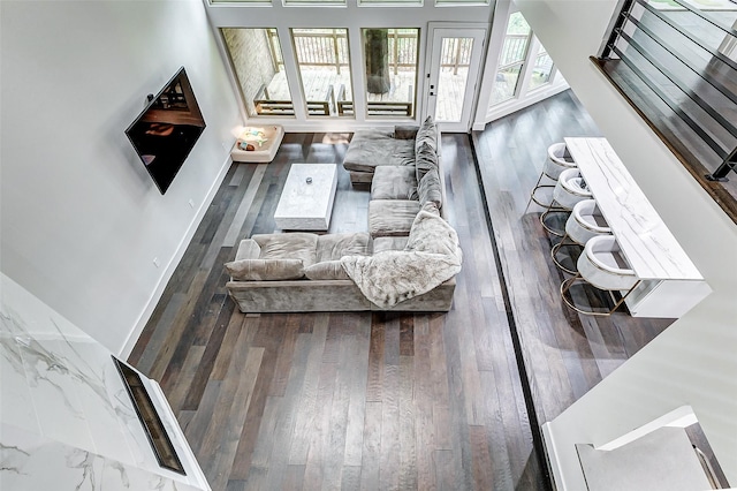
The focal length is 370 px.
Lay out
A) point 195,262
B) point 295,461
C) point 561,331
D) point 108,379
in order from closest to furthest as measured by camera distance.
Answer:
point 108,379 < point 295,461 < point 561,331 < point 195,262

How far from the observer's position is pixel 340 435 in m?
3.13

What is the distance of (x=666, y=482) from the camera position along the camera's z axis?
7.21 feet

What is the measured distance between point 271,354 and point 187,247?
1.98 meters

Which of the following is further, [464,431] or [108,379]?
[464,431]

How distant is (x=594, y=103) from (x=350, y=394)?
9.90 feet

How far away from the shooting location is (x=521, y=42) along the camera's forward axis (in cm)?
571

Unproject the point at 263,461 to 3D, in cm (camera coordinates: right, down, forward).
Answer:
(-87, 178, 301)

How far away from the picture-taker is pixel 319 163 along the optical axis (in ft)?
19.2

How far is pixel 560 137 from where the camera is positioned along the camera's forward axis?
605 centimetres

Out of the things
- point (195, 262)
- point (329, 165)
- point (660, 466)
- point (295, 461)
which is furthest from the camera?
point (329, 165)

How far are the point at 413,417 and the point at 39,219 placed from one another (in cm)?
340

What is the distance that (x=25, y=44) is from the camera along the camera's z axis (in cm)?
268

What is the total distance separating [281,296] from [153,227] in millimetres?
1702

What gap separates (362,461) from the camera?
2986mm

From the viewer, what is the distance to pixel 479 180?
5.38 metres

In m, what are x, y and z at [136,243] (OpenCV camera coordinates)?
(-2.41, -0.02, 3.80)

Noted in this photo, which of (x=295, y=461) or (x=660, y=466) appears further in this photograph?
(x=295, y=461)

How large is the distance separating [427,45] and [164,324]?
5043 millimetres

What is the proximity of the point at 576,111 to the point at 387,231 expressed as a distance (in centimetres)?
475

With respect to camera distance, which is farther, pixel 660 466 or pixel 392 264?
pixel 392 264

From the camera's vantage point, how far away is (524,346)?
11.6 feet

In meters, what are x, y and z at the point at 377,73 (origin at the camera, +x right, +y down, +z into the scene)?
(0.14, -2.72, 5.79)
